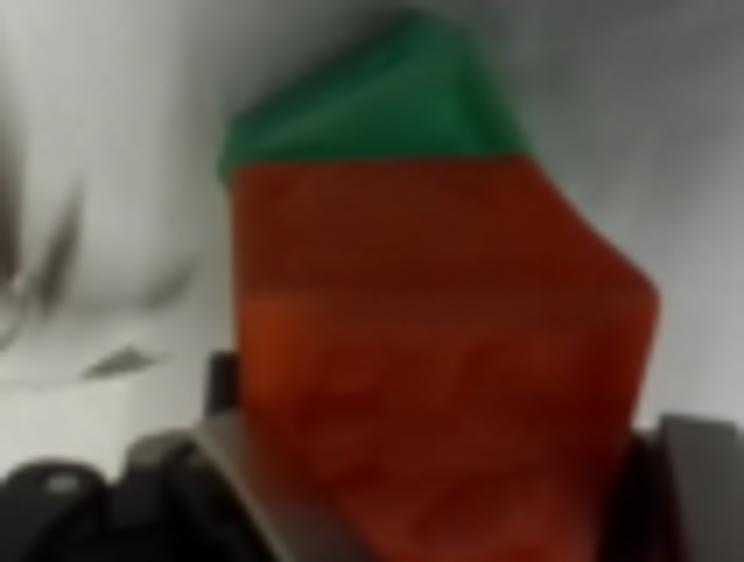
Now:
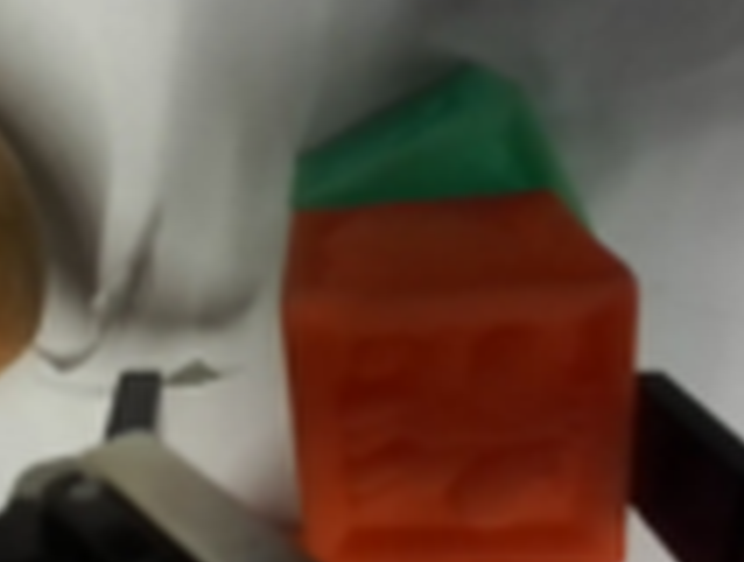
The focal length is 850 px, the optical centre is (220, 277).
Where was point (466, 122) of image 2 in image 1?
[410, 74]
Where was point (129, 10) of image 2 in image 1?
out of view
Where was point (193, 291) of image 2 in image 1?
[123, 270]
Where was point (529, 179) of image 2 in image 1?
[482, 136]
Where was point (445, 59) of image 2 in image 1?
[391, 9]
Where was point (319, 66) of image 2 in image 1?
[253, 19]
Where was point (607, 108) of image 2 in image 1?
[567, 60]
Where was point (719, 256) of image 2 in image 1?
[689, 219]
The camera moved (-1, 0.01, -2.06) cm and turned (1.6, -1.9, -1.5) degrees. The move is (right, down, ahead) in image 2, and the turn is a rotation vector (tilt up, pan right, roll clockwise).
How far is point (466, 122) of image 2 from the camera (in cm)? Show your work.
In image 1: (410, 74)
Lens distortion: small
Without the rotation = (410, 74) rotated by (-1.6, 1.9, 1.5) degrees = (444, 103)
Shift in x = 444 - 466 = -22 px
Pixels from centre = 444 - 220 = 224 px
Depth = (focal length · move right - pixels from centre · move ahead) / shift = (850 · (-1) - 224 · (-2.06)) / (-22) = (-850 - (-461.44)) / (-22) = -388.56 / (-22) = 17.7 cm
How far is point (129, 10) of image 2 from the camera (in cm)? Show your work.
In image 1: out of view, so can't triangulate
Depth by eye ≈ 22.4 cm
